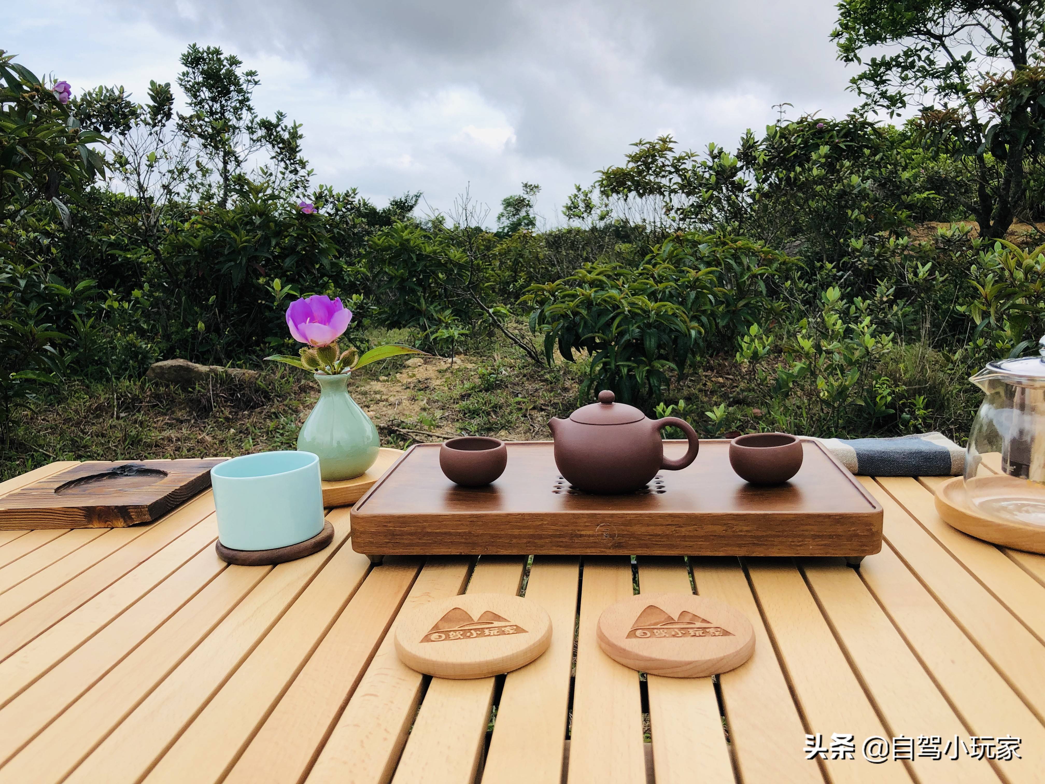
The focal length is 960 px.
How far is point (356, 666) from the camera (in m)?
0.600
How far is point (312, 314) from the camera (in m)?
0.857
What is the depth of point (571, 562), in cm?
73.8
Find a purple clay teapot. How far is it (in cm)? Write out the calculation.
Position in the image: (614, 446)
Edge pixels: (555, 446), (699, 447)
Size in pixels = √((699 − 555)² + (447 − 446)²) = 144 px
Actual size ≈ 11.3 cm
Depth = focal length × actual size ÷ size in pixels = 960 × 11.3 ÷ 144 = 75.3 cm
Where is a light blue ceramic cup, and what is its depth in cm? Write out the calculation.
Position in the image: (268, 500)
Edge pixels: (216, 511), (322, 487)
Size in pixels = √((322 − 216)² + (511 − 487)²) = 109 px
Actual size ≈ 8.6 cm
Depth = focal length × actual size ÷ size in pixels = 960 × 8.6 ÷ 109 = 75.7 cm
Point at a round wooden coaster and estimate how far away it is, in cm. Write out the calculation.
Position in the image: (472, 636)
Edge pixels: (395, 642), (550, 627)
Size in pixels = √((550 − 395)² + (642 − 627)²) = 156 px
Actual size ≈ 9.9 cm
Depth = focal length × actual size ÷ size in pixels = 960 × 9.9 ÷ 156 = 60.9 cm
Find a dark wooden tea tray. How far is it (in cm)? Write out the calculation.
Position in the image: (619, 520)
Edge pixels: (355, 508), (878, 512)
Size in pixels = √((878 − 355)² + (512 − 508)²) = 523 px
Actual size ≈ 40.1 cm
Depth = focal length × actual size ÷ size in pixels = 960 × 40.1 ÷ 523 = 73.6 cm
